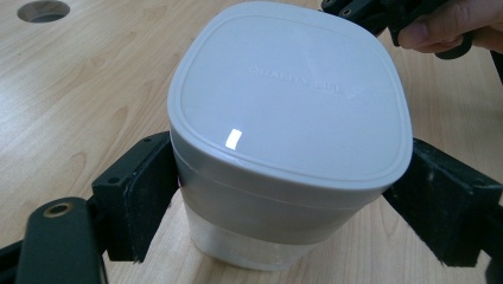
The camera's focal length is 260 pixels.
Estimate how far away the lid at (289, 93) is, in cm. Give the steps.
Actual span ≈ 6.8 cm
Edge pixels: (181, 65), (409, 124)
Apparent span = √((409 - 181)² + (124 - 65)²) = 236 px
Distance = focal length × actual span / apparent span = 260 × 6.8 / 236 = 7.5 cm
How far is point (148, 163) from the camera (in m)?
0.076
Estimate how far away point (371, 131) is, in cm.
7.0
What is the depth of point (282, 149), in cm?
6.4
